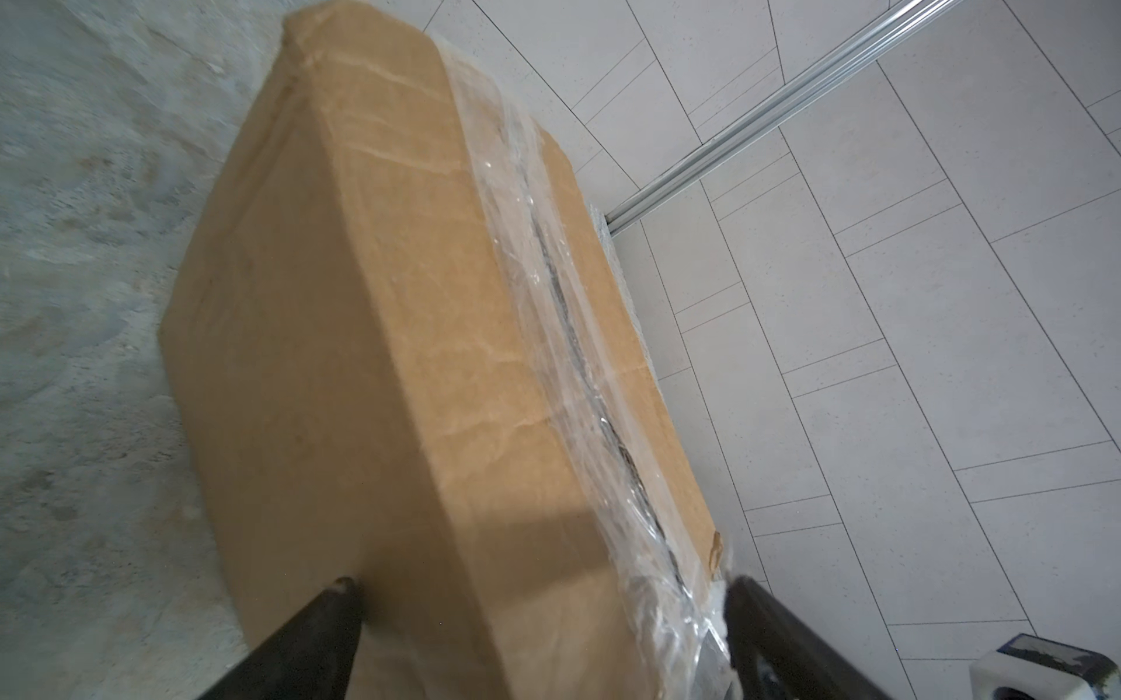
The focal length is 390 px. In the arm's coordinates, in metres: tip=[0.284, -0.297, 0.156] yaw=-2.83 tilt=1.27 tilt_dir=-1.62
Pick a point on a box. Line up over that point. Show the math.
Box: pixel (394, 363)
Spot straight below the gripper: (538, 599)
Error right in the picture ≈ -0.052 m
Error up in the picture ≈ 0.034 m
Picture right, in the arm's axes = (cos(yaw), sin(yaw)) = (cos(-2.83), sin(-2.83)) = (-0.952, -0.307)
Picture up, in the arm's axes = (-sin(yaw), cos(yaw)) = (0.307, -0.952)
Move = error right × picture right + error up × picture up = -0.052 × (-0.952, -0.307) + 0.034 × (0.307, -0.952) = (0.060, -0.016) m
New position = tip + move = (0.284, -0.297) + (0.060, -0.016) = (0.344, -0.313) m
Length of the move = √(0.060² + (-0.016)²) = 0.062 m
Already lined up (within 0.02 m)? 0.062 ≥ 0.02, so no
